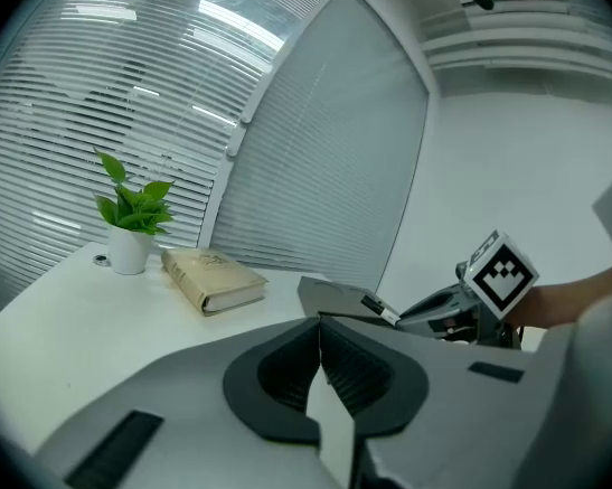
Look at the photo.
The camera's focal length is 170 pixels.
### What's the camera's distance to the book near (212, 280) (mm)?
The estimated depth of the book near (212, 280) from the camera is 291 mm.

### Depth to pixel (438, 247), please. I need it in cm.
Pixel (438, 247) sits 91.1 cm from the camera.

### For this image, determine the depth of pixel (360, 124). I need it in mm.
From where the picture was taken, pixel (360, 124) is about 646 mm away.

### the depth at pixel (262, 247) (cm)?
In camera coordinates, pixel (262, 247) has a depth of 56.8 cm.

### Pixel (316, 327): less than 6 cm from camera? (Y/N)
N

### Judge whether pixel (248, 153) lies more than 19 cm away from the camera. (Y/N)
Y

